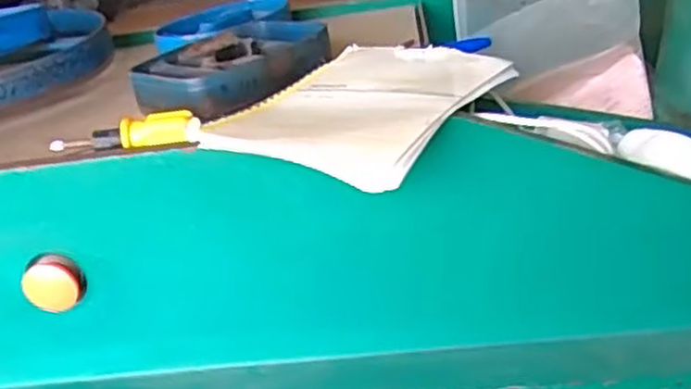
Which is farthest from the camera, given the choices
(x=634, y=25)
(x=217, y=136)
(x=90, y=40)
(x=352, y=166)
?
(x=90, y=40)

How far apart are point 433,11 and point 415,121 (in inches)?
14.84

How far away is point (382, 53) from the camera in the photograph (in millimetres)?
579

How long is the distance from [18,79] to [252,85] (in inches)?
8.67

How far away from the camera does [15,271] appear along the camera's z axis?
1.711 ft

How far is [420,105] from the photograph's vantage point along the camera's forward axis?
0.457 meters

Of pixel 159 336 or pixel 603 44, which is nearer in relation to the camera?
pixel 159 336

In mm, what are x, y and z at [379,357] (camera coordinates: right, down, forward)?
(24, 114, 513)

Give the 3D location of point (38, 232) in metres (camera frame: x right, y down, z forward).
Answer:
(-0.211, 0.026, 0.508)

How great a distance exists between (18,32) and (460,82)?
0.423m

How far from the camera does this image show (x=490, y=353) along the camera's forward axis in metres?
0.511

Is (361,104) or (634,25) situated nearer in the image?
(361,104)

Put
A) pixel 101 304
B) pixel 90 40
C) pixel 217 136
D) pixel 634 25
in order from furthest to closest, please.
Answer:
pixel 90 40 → pixel 634 25 → pixel 101 304 → pixel 217 136

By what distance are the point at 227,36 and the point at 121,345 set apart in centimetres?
28.0

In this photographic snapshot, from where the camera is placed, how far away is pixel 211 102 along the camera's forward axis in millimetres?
532

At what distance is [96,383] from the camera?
54.7 cm

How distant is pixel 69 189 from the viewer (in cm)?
48.9

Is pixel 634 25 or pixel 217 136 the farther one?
pixel 634 25

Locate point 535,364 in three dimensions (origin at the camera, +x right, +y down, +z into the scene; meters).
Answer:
(0.131, 0.117, 0.506)

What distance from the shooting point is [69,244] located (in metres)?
0.512

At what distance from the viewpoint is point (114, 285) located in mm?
524

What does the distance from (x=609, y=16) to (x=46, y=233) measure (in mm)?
455

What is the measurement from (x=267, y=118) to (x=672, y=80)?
381 millimetres
